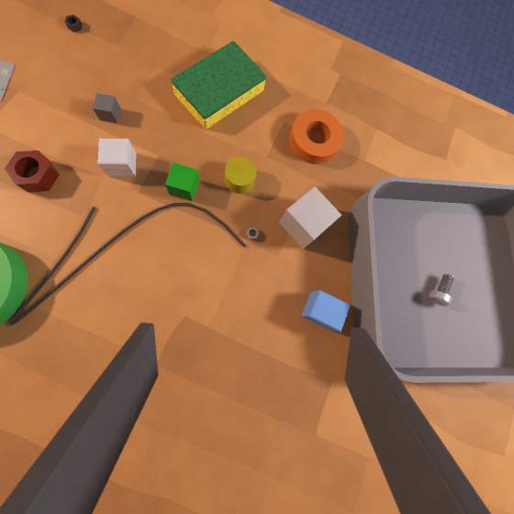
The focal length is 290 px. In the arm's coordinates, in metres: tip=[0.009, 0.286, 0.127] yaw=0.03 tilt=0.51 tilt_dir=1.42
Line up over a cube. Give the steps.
Cube: pixel (117, 157)
Going straight down, the gripper lands at: (233, 326)
Offset right in the picture ≈ -0.133 m
Offset up in the picture ≈ 0.178 m
Picture right, in the arm's axes = (cos(yaw), sin(yaw)) = (cos(0.03), sin(0.03)) = (1.000, 0.030)
Picture up, in the arm's axes = (-sin(yaw), cos(yaw)) = (-0.030, 1.000)
Move = offset right × picture right + offset up × picture up = -0.133 × (1.000, 0.030) + 0.178 × (-0.030, 1.000) = (-0.138, 0.174) m
Goal = tip + move = (0.009, 0.286) + (-0.138, 0.174) = (-0.129, 0.460) m
Length of the move = √((-0.138)² + 0.174²) = 0.222 m
Lined up before moving (within 0.02 m)? 0.222 ≥ 0.02, so no
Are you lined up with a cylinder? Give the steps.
Cylinder: pixel (240, 174)
Going straight down, the gripper lands at: (233, 326)
Offset right in the picture ≈ 0.001 m
Offset up in the picture ≈ 0.172 m
Picture right, in the arm's axes = (cos(yaw), sin(yaw)) = (cos(0.03), sin(0.03)) = (1.000, 0.030)
Picture up, in the arm's axes = (-sin(yaw), cos(yaw)) = (-0.030, 1.000)
Move = offset right × picture right + offset up × picture up = 0.001 × (1.000, 0.030) + 0.172 × (-0.030, 1.000) = (-0.004, 0.172) m
Goal = tip + move = (0.009, 0.286) + (-0.004, 0.172) = (0.005, 0.458) m
Length of the move = √((-0.004)² + 0.172²) = 0.172 m
Lined up (within 0.02 m)? 0.172 ≥ 0.02, so no
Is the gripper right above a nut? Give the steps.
Nut: pixel (251, 229)
Going straight down, the gripper lands at: (233, 326)
Offset right in the picture ≈ 0.018 m
Offset up in the picture ≈ 0.111 m
Picture right, in the arm's axes = (cos(yaw), sin(yaw)) = (cos(0.03), sin(0.03)) = (1.000, 0.030)
Picture up, in the arm's axes = (-sin(yaw), cos(yaw)) = (-0.030, 1.000)
Move = offset right × picture right + offset up × picture up = 0.018 × (1.000, 0.030) + 0.111 × (-0.030, 1.000) = (0.015, 0.112) m
Goal = tip + move = (0.009, 0.286) + (0.015, 0.112) = (0.024, 0.398) m
Length of the move = √(0.015² + 0.112²) = 0.113 m
Lined up (within 0.02 m)? 0.113 ≥ 0.02, so no
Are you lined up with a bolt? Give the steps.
Bolt: pixel (442, 291)
Going straight down, the gripper lands at: (233, 326)
Offset right in the picture ≈ 0.242 m
Offset up in the picture ≈ 0.045 m
Picture right, in the arm's axes = (cos(yaw), sin(yaw)) = (cos(0.03), sin(0.03)) = (1.000, 0.030)
Picture up, in the arm's axes = (-sin(yaw), cos(yaw)) = (-0.030, 1.000)
Move = offset right × picture right + offset up × picture up = 0.242 × (1.000, 0.030) + 0.045 × (-0.030, 1.000) = (0.241, 0.052) m
Goal = tip + move = (0.009, 0.286) + (0.241, 0.052) = (0.250, 0.338) m
Length of the move = √(0.241² + 0.052²) = 0.247 m
Lined up (within 0.02 m)? 0.247 ≥ 0.02, so no
